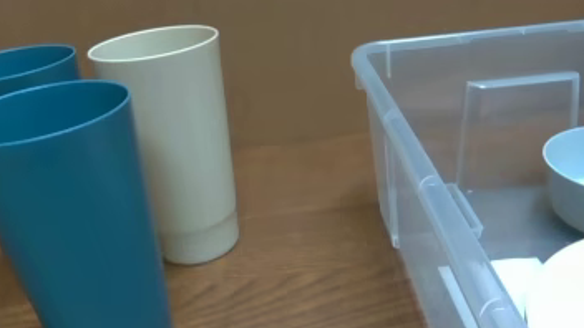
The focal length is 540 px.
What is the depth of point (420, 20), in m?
0.564
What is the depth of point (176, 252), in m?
0.421
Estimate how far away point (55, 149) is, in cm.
23.4
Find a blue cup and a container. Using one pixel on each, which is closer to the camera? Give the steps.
Blue cup: at (42, 144), depth ~ 23.1 cm
Container: at (476, 91), depth ~ 43.6 cm
Compare the depths: 23.1 < 43.6
Closer: blue cup
